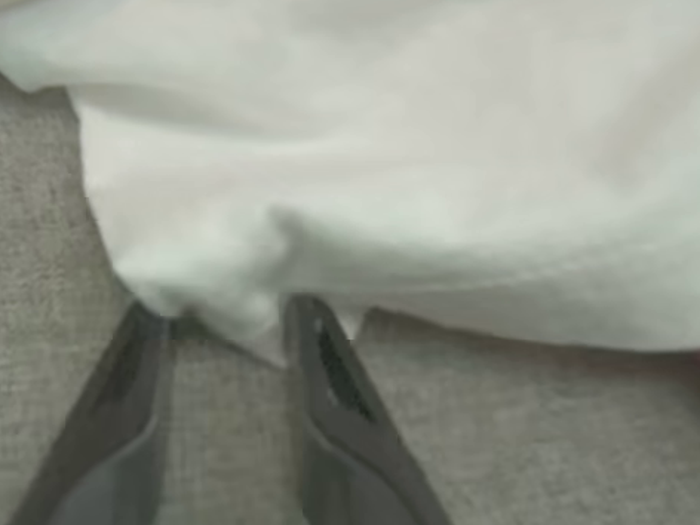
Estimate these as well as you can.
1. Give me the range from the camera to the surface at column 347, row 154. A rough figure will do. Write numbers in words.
eleven centimetres
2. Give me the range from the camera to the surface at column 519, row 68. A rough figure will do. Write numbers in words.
eleven centimetres
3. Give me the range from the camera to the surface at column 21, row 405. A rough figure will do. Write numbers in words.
eight centimetres
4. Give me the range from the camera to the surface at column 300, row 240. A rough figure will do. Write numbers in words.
nine centimetres
